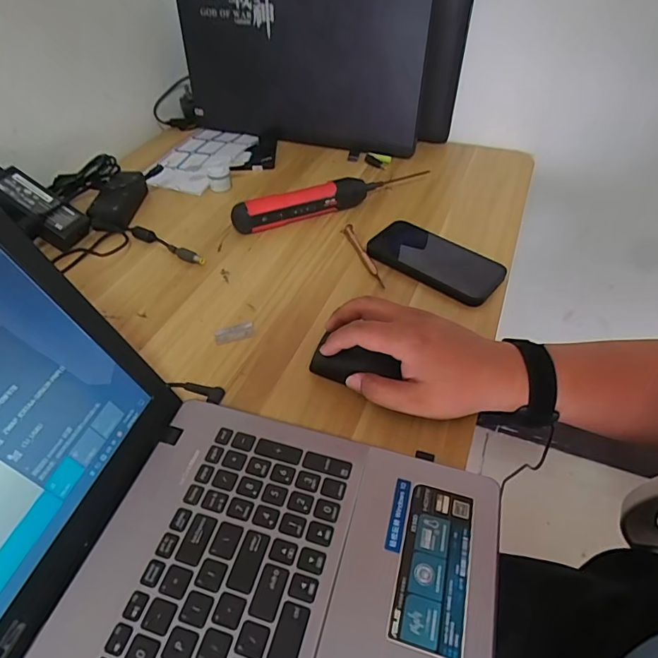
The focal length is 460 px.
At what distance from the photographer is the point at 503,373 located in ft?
1.182

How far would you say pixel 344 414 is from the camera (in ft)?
1.285

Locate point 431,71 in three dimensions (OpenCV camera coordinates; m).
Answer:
(0.154, -0.385, 0.684)

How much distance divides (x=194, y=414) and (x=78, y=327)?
108 millimetres

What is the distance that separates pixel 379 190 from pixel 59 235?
1.310 feet

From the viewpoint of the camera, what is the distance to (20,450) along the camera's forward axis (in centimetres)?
27.3

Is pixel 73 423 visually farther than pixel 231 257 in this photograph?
No

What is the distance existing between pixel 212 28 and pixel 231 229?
331mm

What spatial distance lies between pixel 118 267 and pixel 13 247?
25.1 cm

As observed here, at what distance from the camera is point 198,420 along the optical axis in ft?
1.182

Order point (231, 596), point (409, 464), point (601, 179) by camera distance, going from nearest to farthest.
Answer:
point (231, 596) < point (409, 464) < point (601, 179)

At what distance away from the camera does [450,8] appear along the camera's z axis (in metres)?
0.617

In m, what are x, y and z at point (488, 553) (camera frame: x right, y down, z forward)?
(0.102, 0.143, 0.291)

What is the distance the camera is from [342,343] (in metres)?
0.382

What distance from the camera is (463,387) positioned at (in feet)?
1.169

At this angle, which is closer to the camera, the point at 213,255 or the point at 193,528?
the point at 193,528

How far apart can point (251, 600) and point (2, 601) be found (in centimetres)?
14.0

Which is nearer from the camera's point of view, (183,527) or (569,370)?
(183,527)

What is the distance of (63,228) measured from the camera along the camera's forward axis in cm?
53.2

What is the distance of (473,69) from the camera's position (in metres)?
0.756

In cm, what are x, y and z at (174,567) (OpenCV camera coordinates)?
(-9.7, 15.0, 28.7)

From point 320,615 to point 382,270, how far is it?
346mm

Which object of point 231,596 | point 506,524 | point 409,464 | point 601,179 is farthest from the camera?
point 506,524
